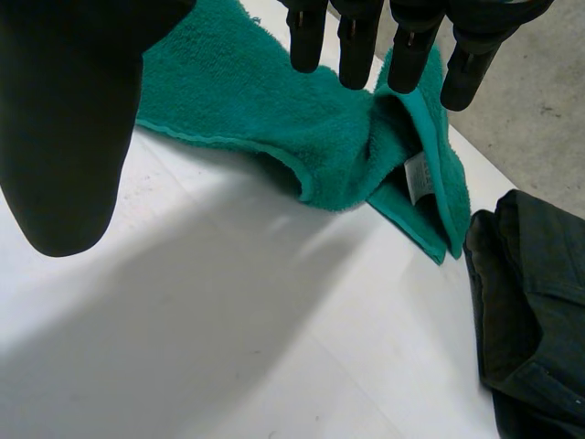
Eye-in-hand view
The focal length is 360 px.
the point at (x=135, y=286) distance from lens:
16.0 centimeters
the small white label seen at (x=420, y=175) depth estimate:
30.6 centimeters
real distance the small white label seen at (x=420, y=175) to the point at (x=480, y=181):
24.6 centimeters
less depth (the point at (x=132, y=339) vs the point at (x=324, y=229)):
The point at (x=132, y=339)
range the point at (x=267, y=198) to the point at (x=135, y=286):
10.0 centimeters
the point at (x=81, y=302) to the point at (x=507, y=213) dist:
31.7 centimeters
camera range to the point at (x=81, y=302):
14.6 centimeters
